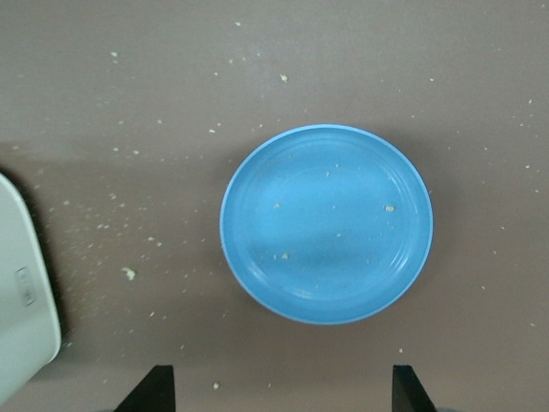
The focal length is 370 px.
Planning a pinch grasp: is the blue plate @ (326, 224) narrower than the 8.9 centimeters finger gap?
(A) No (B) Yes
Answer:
(A)
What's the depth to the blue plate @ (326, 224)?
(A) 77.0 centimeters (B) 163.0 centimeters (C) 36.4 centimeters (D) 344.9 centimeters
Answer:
(C)
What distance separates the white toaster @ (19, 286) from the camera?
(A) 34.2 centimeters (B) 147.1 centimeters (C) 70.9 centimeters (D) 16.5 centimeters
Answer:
(A)
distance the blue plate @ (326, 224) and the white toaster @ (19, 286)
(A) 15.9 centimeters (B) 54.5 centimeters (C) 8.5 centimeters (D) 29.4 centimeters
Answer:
(D)
